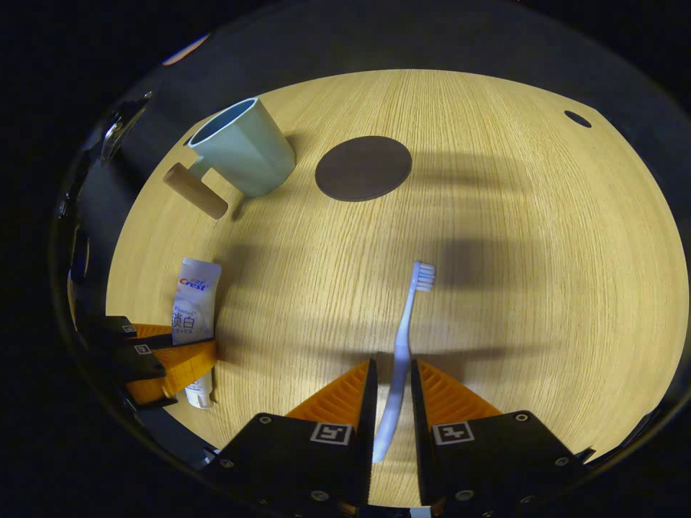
Relative to the camera, the pale blue toothbrush seen at (402, 351) sits at a depth of 0.131 m.
The cup seen at (245, 147) has a depth from the camera of 0.154 m.
The estimated distance from the pale blue toothbrush seen at (402, 351) to the surface at (376, 344) is 0.017 m.
From the lens, the round desktop seen at (540, 252) is about 0.124 m away.
The distance of the round desktop seen at (540, 252) from the cup seen at (245, 147) is about 0.244 m.
Between the surface at (512, 262) and the surface at (523, 146), the nearer to the camera turns out to be the surface at (512, 262).
